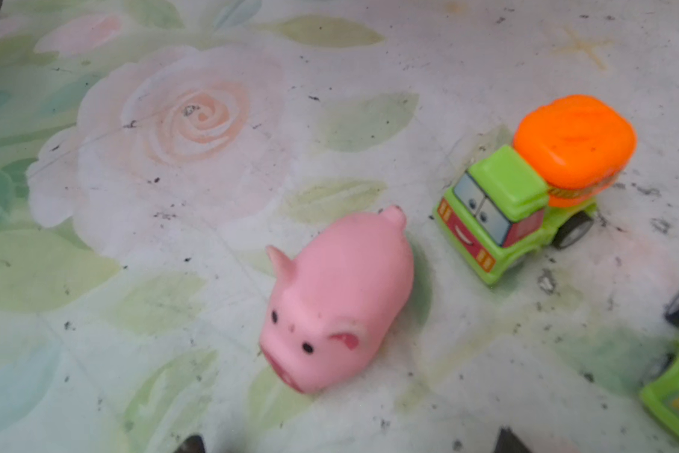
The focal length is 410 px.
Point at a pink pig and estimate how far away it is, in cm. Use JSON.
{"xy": [342, 291], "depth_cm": 9.7}
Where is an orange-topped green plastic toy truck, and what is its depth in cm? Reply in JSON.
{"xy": [522, 203], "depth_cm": 10.5}
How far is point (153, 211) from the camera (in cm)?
14.5
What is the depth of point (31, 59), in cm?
20.0
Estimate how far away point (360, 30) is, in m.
0.201
